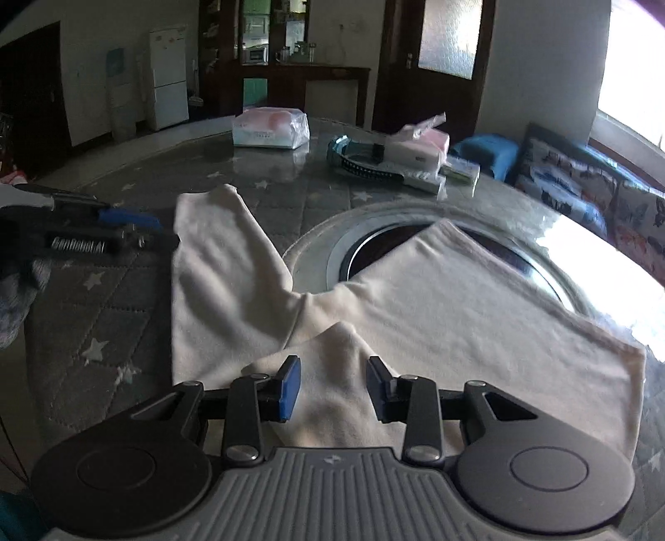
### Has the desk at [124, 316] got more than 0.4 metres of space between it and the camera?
no

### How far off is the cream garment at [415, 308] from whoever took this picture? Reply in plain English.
0.236 metres or so.

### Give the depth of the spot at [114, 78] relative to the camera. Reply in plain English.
The spot at [114, 78] sits about 2.470 metres away.

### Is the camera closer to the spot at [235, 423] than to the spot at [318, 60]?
yes

